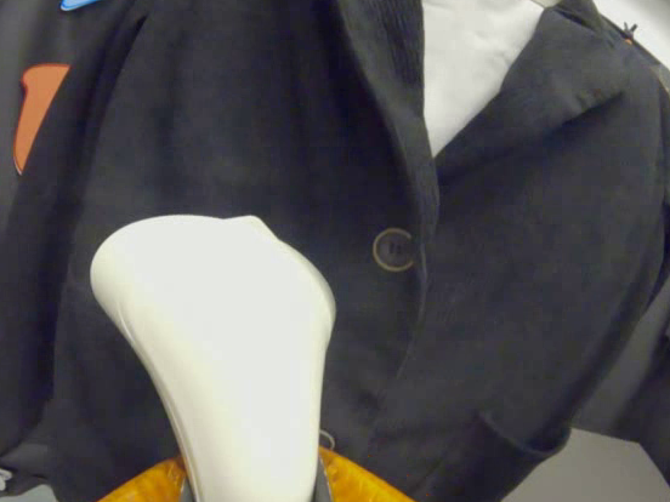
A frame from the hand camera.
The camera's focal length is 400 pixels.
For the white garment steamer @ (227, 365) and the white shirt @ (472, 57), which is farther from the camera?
the white shirt
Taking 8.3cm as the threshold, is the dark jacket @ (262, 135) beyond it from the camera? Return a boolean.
true
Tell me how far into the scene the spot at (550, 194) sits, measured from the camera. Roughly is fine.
approx. 19cm
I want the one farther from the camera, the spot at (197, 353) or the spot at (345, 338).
the spot at (345, 338)
